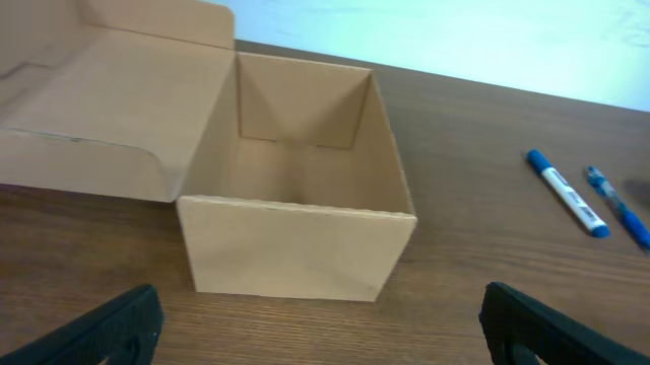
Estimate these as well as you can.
Does pixel (224, 329) lie beyond 99 mm of the camera? Answer yes or no.
=> yes
Report the depth value at pixel (607, 75). Answer in mm.
=> approx. 601 mm
How far away does pixel (602, 49) sit from the point where this was shot? Answer in mm.
=> approx. 568 mm
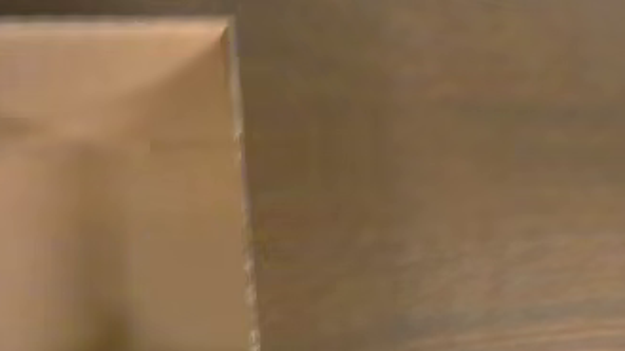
Does pixel (530, 124) lie beyond 600 mm of the camera? Answer yes or no.
=> no
Report the depth value at pixel (86, 190). Answer in mm.
=> approx. 306 mm
How far away does pixel (378, 255) sit from the point where this was shot? Answer in mm.
=> approx. 307 mm
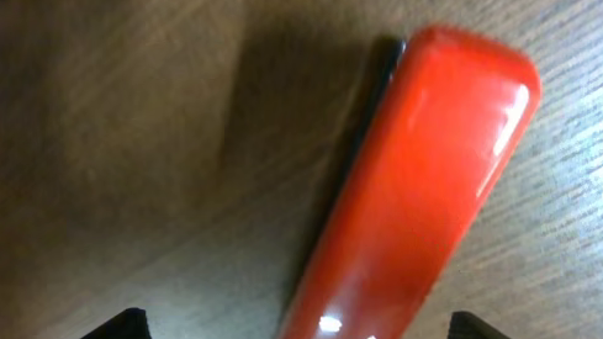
Does pixel (502, 292) lie beyond 200 mm of the camera? Answer yes or no.
=> no
Report the depth value at pixel (254, 109). Answer in mm.
=> approx. 100 mm
How far away does pixel (276, 105) sit from the point where this was shot? Answer in mm.
=> approx. 99 mm
